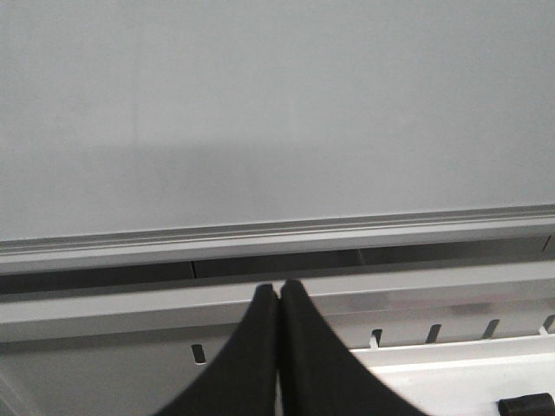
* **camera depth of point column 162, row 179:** 217 millimetres.
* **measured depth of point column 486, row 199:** 251 millimetres.
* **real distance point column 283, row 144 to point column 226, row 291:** 107 millimetres.
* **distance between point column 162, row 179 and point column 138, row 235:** 41 millimetres.
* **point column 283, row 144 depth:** 213 millimetres.
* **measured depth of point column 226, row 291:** 266 millimetres.
